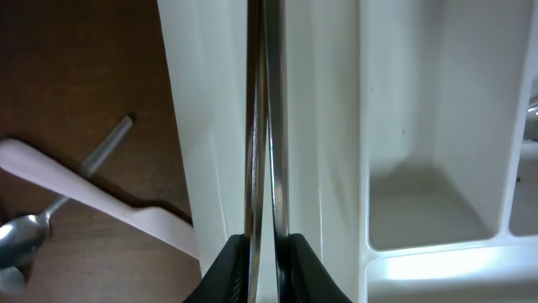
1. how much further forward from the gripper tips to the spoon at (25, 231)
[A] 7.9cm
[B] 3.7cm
[A] 7.9cm
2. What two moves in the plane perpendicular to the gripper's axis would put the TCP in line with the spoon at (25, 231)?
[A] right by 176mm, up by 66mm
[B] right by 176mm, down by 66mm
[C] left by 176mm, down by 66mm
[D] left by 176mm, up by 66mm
[C] left by 176mm, down by 66mm
